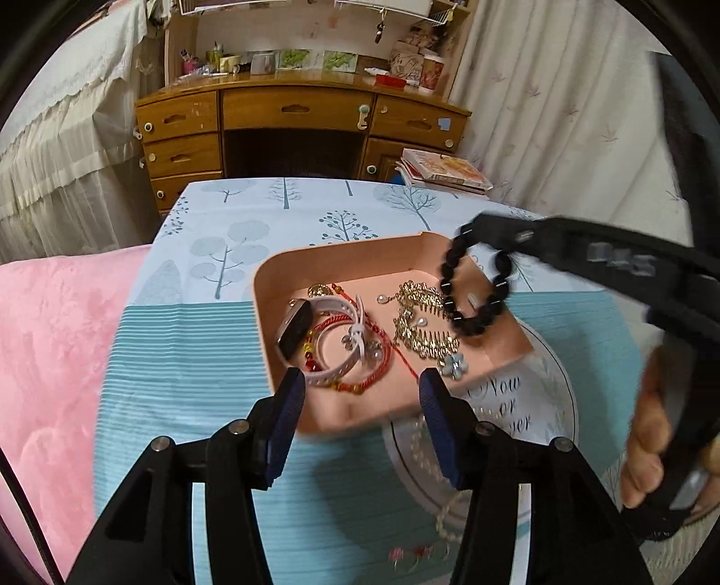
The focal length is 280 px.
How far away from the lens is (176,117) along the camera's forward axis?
60.4 cm

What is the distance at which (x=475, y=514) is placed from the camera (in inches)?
1.78

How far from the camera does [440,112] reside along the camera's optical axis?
73.8 cm

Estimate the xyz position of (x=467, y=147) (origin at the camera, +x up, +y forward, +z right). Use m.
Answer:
(0.588, 0.852, 0.405)

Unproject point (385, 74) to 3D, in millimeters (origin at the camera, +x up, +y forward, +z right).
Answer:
(1028, 907, 120)

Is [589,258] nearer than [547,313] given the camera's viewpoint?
Yes

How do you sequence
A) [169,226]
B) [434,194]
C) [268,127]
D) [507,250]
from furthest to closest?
[268,127] → [434,194] → [169,226] → [507,250]

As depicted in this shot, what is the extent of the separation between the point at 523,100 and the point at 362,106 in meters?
0.512

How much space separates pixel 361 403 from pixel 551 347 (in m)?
0.212

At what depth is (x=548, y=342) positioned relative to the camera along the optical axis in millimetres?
241

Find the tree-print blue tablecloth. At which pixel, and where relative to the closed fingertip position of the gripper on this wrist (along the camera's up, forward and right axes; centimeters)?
[217, 235], offset (10.8, 12.3, -14.6)

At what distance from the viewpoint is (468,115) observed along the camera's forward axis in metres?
0.740

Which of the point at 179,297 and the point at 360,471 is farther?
the point at 179,297

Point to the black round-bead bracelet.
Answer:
(477, 287)

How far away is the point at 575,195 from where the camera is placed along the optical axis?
1.495ft

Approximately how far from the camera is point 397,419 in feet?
0.575

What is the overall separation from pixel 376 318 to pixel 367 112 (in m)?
0.809

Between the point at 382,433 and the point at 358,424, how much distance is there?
4.7cm

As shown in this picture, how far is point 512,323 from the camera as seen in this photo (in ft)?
0.611
